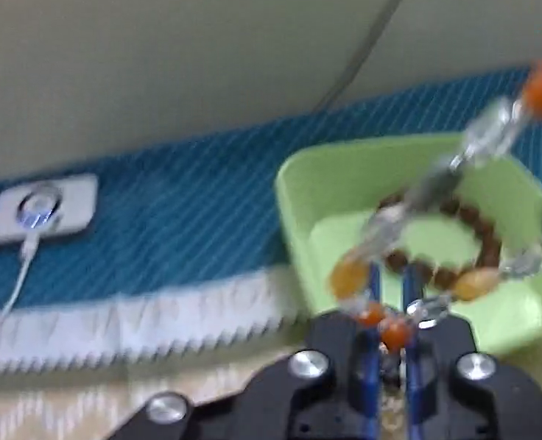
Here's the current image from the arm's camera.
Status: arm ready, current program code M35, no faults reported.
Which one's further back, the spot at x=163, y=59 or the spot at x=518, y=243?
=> spot at x=163, y=59
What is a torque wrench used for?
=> A torque wrench is used to tighten a nut or bolt to a set amount of turning force.
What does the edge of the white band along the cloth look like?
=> The lower edge of the white band has a jagged, zigzag look.
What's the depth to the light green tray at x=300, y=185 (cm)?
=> 29.7
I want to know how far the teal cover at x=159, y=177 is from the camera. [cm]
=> 35.1
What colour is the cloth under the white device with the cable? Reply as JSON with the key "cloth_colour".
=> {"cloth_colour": "teal blue"}
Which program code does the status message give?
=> The status message gives program code M35.
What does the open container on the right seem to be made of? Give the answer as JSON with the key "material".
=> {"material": "plastic"}
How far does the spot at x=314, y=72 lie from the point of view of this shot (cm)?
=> 37.7
